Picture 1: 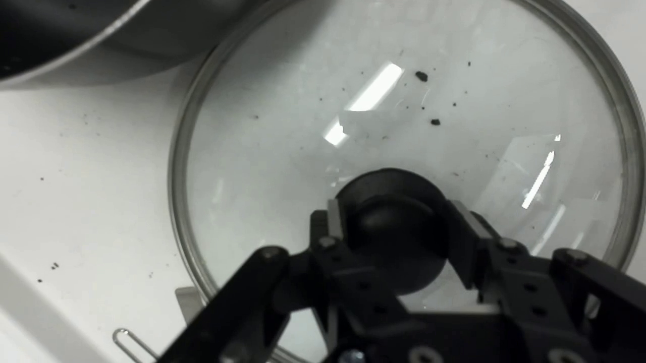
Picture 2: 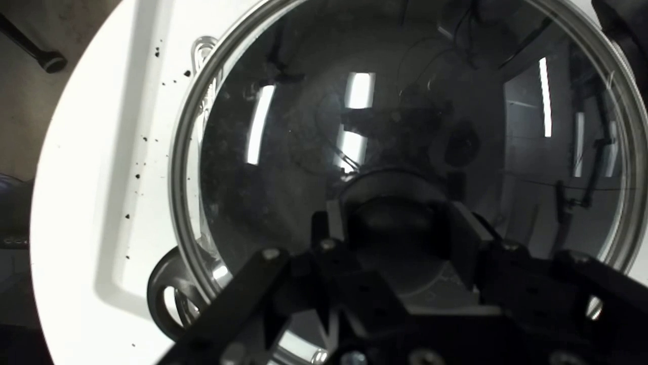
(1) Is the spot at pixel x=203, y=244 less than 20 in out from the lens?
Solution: Yes
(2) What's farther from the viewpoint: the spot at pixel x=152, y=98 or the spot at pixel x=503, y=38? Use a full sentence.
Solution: Measured from the camera, the farther of the spot at pixel x=152, y=98 and the spot at pixel x=503, y=38 is the spot at pixel x=152, y=98.
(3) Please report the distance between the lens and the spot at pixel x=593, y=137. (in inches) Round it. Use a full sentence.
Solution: The distance from the camera to the spot at pixel x=593, y=137 is 8 in.
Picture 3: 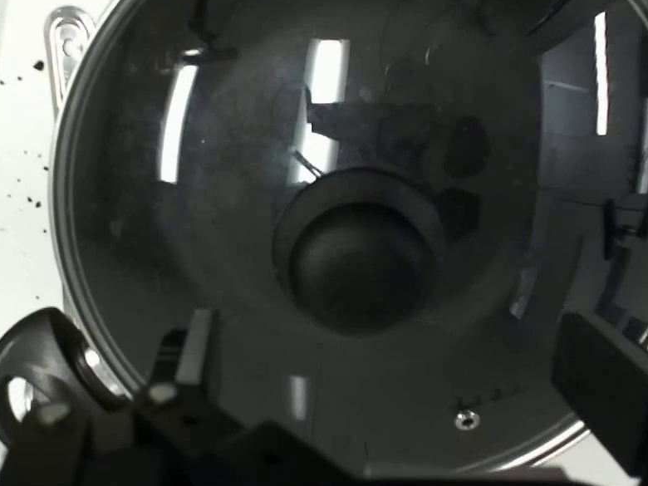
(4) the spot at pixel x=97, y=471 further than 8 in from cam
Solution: No
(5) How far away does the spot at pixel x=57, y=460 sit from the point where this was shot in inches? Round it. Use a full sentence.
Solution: From the lens, the spot at pixel x=57, y=460 is about 4 in away.
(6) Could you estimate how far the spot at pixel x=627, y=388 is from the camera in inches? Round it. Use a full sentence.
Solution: Measured from the camera, the spot at pixel x=627, y=388 is 5 in away.
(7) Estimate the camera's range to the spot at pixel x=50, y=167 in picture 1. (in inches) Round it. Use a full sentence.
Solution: Measured from the camera, the spot at pixel x=50, y=167 in picture 1 is 9 in away.
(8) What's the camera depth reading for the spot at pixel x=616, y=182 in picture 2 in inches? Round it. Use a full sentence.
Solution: From where the picture was taken, the spot at pixel x=616, y=182 in picture 2 is about 8 in away.
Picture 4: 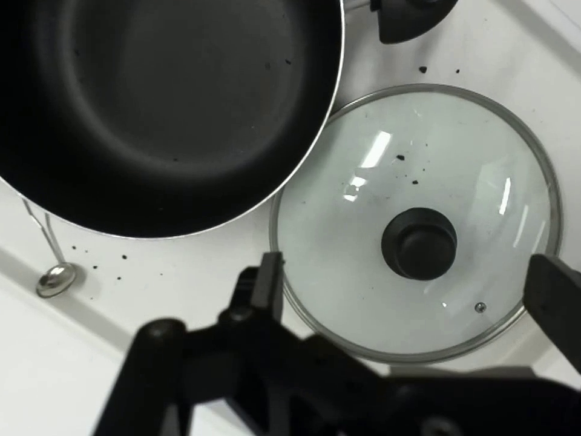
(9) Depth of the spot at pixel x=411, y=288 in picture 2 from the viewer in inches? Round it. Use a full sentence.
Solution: The range from the camera to the spot at pixel x=411, y=288 in picture 2 is 6 in.
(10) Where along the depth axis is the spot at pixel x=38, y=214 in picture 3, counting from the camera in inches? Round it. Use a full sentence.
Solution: The distance from the camera to the spot at pixel x=38, y=214 in picture 3 is 15 in.
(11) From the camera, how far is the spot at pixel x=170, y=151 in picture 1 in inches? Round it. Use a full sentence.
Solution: The spot at pixel x=170, y=151 in picture 1 sits 8 in from the camera.
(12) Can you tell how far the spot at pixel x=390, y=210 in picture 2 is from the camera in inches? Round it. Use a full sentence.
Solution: In camera coordinates, the spot at pixel x=390, y=210 in picture 2 has a depth of 6 in.
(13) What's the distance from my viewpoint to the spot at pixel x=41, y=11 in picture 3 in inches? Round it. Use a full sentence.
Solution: As far as I can tell, the spot at pixel x=41, y=11 in picture 3 is 14 in from the camera.
